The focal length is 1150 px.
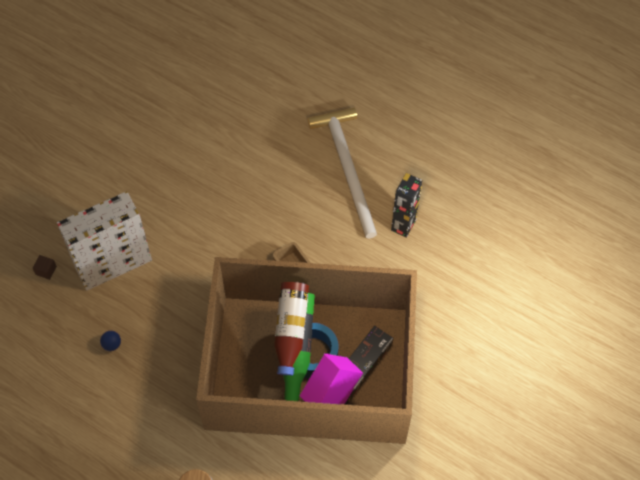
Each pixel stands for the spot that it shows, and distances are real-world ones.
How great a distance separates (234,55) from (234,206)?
412 mm

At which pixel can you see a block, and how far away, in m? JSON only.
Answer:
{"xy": [331, 381], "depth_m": 2.170}

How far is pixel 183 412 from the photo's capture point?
229.6 centimetres

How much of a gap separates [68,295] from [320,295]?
533 mm

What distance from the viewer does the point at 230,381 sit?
2325 mm

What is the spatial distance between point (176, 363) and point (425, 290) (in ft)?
1.78

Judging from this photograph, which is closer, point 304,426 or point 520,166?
point 304,426

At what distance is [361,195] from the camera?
2.51 m

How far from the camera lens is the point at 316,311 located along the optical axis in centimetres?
239.9

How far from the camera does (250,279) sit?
232.4 centimetres

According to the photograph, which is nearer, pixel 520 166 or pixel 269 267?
pixel 269 267

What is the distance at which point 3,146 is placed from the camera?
259.3 centimetres

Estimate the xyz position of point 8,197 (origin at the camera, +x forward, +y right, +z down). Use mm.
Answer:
(2530, -686, -94)

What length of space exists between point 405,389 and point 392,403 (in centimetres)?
11.9

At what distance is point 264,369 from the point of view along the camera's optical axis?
233.7 centimetres

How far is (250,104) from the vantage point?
2.65m

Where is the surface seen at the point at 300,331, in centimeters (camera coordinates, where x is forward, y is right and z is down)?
(219.6, -3.7, 17.5)

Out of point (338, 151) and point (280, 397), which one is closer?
point (280, 397)
